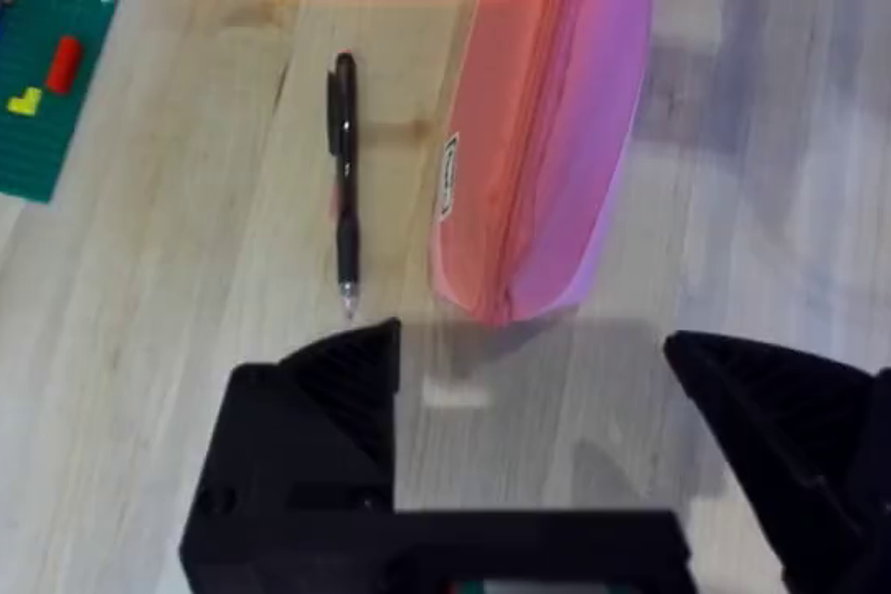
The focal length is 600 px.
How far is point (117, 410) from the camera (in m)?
0.325
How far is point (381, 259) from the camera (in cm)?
32.0
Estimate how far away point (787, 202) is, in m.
0.299
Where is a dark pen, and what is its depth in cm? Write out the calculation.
Pixel: (344, 131)
Opposite edges: (340, 55), (347, 315)
Size in pixels = sqrt((347 - 340)**2 + (315 - 55)**2) = 260 px
Physical size ~ 14.4 cm
Distance from the camera = focal length * physical size / size in pixels = 600 * 14.4 / 260 = 33.2 cm
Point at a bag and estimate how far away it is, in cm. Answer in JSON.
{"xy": [548, 89], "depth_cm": 22.7}
